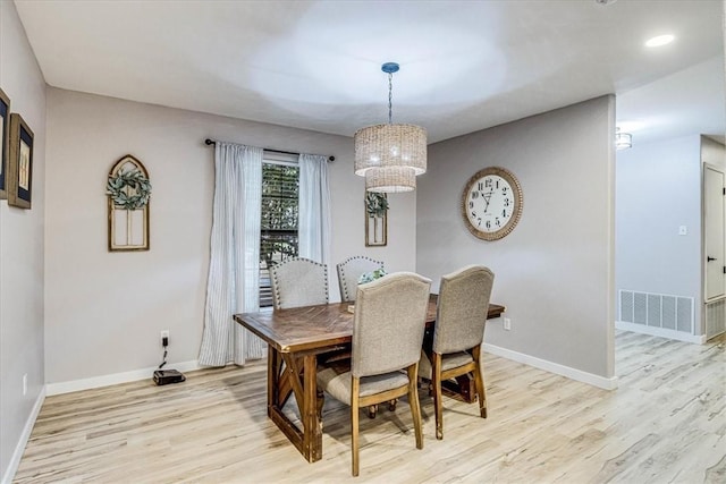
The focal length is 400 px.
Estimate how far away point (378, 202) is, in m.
5.035
